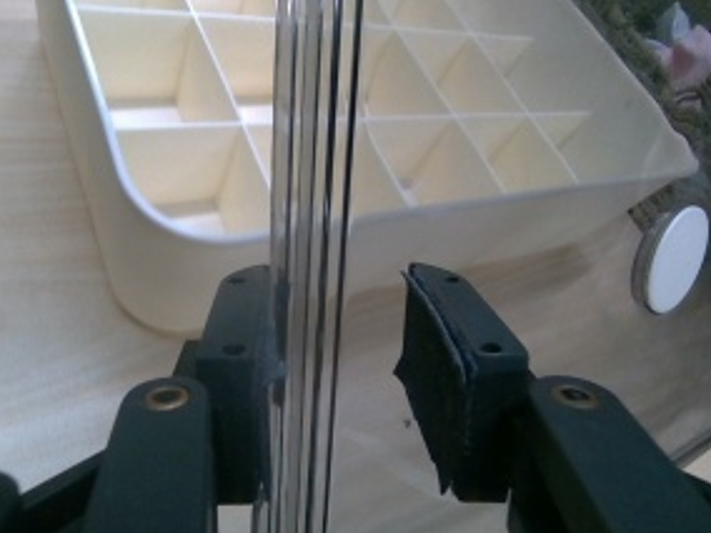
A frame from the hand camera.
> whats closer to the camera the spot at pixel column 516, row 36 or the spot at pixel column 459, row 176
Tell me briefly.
Closer: the spot at pixel column 459, row 176
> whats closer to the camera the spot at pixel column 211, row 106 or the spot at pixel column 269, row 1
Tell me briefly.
Closer: the spot at pixel column 211, row 106
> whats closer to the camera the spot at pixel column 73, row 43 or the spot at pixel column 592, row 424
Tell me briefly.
Closer: the spot at pixel column 592, row 424
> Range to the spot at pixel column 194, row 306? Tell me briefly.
It's about 182 millimeters away.
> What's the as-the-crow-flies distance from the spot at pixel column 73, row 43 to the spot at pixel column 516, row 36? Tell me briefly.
roughly 277 millimeters
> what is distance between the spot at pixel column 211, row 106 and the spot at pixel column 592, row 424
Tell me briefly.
Straight line: 203 millimeters.
